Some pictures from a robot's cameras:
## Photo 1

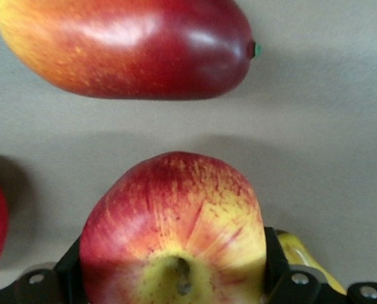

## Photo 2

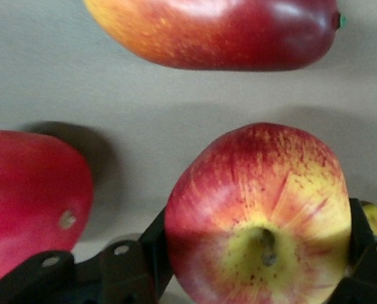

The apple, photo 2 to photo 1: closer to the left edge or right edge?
Left edge
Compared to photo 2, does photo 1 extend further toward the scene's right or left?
Right
